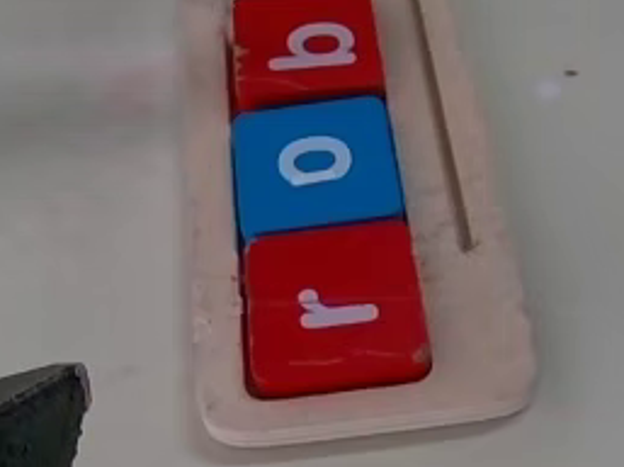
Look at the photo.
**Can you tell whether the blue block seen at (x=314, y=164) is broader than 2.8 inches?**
No.

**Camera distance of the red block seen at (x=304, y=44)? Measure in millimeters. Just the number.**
198

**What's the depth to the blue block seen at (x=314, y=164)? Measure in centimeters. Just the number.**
18.3

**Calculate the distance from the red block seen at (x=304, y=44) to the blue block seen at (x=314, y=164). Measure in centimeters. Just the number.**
3.2

